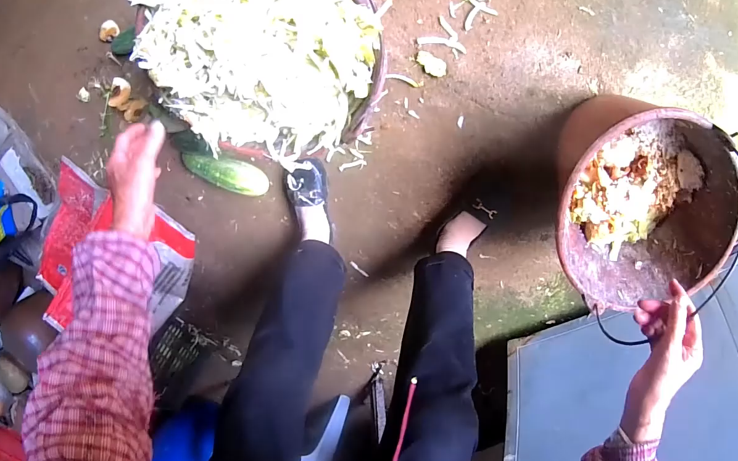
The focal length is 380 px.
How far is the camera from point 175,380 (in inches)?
44.58

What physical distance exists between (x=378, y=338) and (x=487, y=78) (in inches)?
29.26

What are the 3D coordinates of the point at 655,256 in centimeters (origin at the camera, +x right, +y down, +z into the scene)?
(49.8, 1.7, 52.3)

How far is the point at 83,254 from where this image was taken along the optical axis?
0.287m

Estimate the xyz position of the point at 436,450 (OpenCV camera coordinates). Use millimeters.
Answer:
(89, 258, 398)

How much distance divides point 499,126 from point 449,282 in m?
0.291

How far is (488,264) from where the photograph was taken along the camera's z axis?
82.1 centimetres

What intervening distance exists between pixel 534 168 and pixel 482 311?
380mm

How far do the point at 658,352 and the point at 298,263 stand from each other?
59.5cm

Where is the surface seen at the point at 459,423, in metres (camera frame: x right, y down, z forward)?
(0.119, 0.234, 0.423)

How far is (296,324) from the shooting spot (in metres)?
0.582

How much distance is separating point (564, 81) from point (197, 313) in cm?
120.5

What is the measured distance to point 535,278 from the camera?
0.806 meters

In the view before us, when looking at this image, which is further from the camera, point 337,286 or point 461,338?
point 337,286

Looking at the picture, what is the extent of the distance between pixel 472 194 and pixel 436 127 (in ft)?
0.507

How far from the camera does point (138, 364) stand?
286mm

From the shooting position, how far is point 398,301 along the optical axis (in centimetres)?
95.5

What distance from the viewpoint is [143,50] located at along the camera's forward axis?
368 millimetres

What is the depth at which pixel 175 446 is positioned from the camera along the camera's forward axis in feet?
3.599
